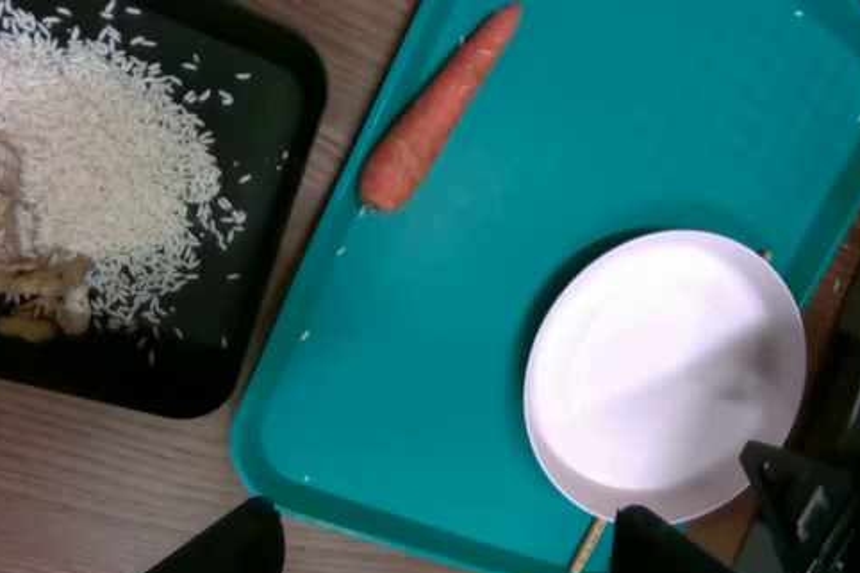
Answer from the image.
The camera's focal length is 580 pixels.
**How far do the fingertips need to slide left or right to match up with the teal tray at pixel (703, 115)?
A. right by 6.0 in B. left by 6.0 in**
A.

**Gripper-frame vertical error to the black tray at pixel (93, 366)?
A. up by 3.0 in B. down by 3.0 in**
B.

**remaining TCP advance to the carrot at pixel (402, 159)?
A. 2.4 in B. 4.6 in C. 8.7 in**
C.

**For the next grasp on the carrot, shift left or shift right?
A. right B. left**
B.

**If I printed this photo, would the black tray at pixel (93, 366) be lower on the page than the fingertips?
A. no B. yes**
A.

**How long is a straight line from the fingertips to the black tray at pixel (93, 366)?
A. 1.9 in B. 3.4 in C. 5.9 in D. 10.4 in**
D.

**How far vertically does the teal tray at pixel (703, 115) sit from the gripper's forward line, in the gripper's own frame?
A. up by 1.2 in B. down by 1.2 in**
A.

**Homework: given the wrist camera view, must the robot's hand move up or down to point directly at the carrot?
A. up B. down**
A.

